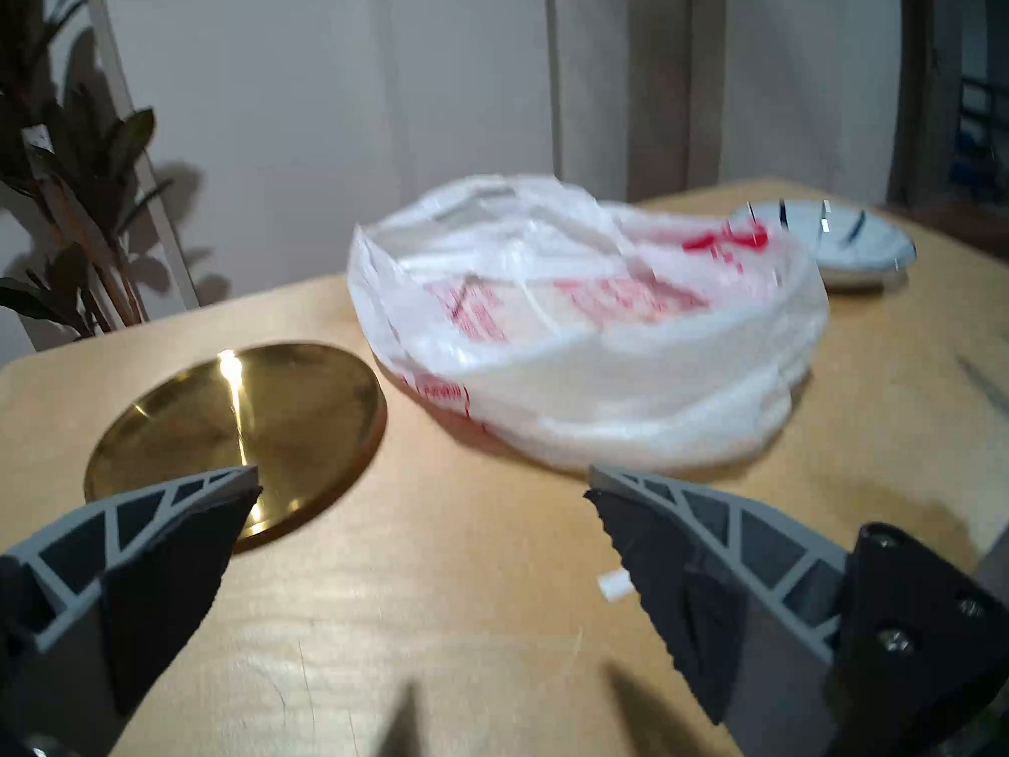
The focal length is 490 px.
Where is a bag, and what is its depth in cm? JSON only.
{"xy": [599, 332], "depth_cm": 24.0}
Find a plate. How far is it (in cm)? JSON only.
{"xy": [848, 239], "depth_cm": 50.3}
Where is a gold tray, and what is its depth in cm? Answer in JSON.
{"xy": [300, 412], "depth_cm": 38.6}
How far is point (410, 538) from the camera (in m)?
0.275
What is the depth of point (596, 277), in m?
0.503
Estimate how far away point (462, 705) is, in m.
0.195
